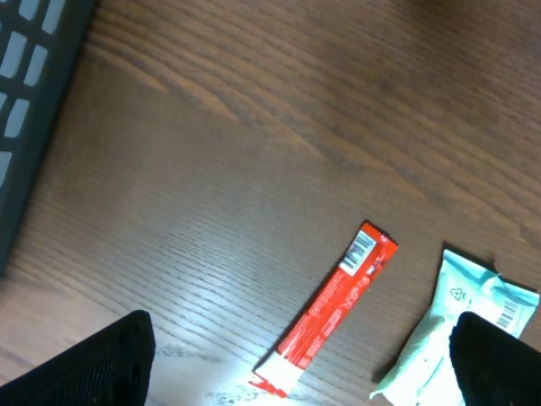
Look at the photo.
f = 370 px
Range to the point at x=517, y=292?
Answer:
The estimated depth of the point at x=517, y=292 from the camera is 10.7 in.
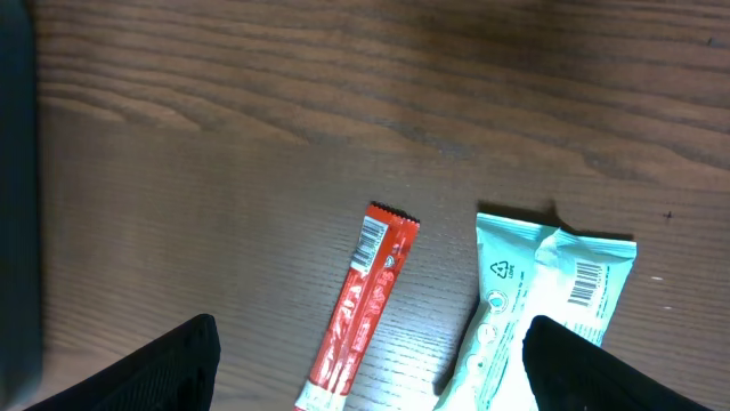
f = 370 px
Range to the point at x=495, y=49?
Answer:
The estimated depth of the point at x=495, y=49 from the camera is 8.2 in.
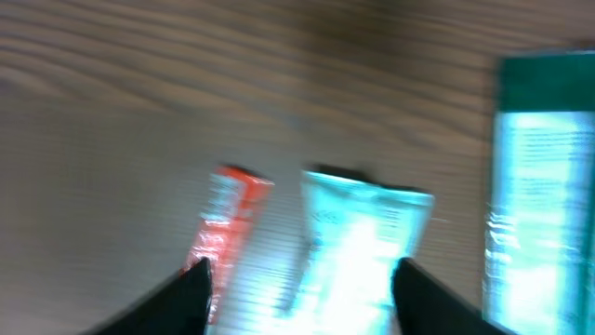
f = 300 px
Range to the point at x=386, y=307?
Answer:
The estimated depth of the point at x=386, y=307 from the camera is 8.7 in.
